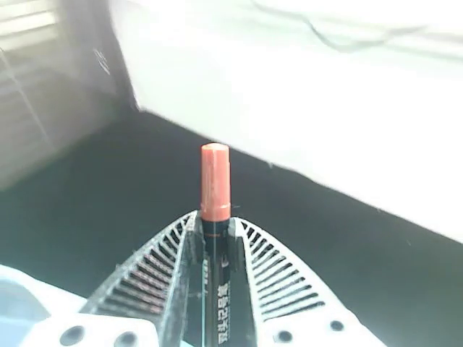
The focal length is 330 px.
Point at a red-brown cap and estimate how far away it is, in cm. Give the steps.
Location: (215, 177)
Endpoints: (215, 143), (215, 221)
Apparent size = 221 − 143 = 78 px
Physical size ≈ 3.0 cm
Distance = focal length × physical size / apparent size = 330 × 3.0 / 78 = 12.7 cm
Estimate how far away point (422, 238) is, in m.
0.450
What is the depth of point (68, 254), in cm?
49.9
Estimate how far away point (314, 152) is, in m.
0.515
